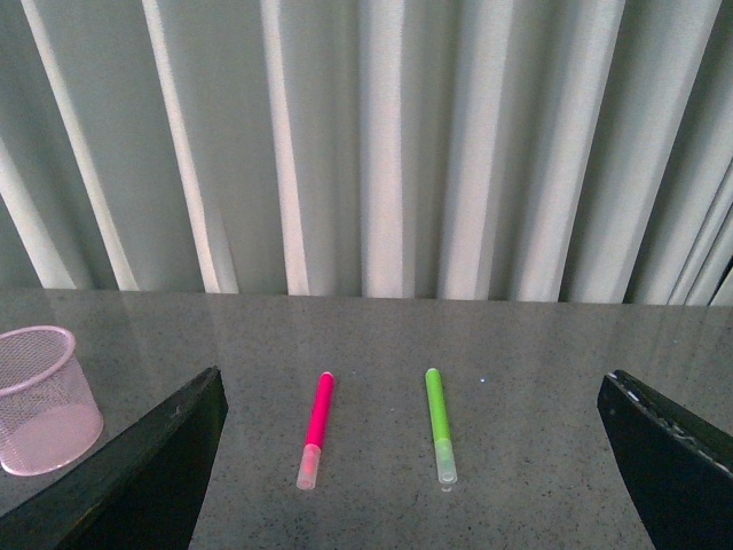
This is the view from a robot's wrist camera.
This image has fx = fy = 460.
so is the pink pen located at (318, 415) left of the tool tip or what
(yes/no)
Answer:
yes
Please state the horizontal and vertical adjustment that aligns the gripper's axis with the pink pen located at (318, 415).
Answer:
left by 5.5 cm, then down by 26.2 cm
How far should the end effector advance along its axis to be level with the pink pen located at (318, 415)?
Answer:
23.9 cm
